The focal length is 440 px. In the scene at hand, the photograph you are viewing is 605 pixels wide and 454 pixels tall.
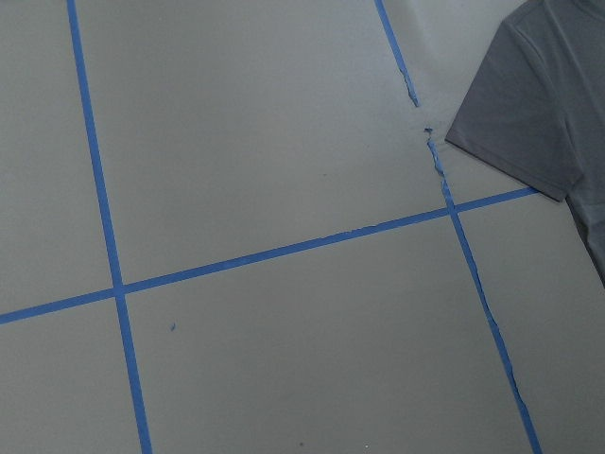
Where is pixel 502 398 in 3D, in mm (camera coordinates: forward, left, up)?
(497, -226, -191)

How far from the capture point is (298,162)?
21.27 inches

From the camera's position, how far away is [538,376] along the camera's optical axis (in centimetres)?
50.7

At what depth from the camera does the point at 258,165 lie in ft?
1.751

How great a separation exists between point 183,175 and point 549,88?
0.506 meters

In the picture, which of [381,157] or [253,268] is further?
[381,157]

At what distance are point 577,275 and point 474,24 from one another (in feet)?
1.212

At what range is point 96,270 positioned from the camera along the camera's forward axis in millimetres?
483

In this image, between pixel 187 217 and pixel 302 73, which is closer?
pixel 187 217

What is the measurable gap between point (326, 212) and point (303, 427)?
0.240m

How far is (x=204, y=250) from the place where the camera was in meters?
0.502

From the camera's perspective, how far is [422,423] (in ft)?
1.578

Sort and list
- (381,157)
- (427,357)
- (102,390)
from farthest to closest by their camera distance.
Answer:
(381,157)
(427,357)
(102,390)

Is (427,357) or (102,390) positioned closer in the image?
(102,390)

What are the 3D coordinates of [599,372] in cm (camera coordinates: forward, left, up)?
(51.6, -35.0, -16.8)

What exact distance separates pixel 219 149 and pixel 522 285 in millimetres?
401

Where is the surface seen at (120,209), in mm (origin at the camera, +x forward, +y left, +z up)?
(503, 208, 23)

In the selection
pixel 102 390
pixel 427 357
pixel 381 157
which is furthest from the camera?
pixel 381 157

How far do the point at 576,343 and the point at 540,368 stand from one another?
5.7cm

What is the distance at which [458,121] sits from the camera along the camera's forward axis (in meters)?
0.578

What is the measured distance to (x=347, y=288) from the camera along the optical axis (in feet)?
1.669

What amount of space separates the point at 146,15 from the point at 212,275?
35.1 cm

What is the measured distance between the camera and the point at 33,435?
438 millimetres
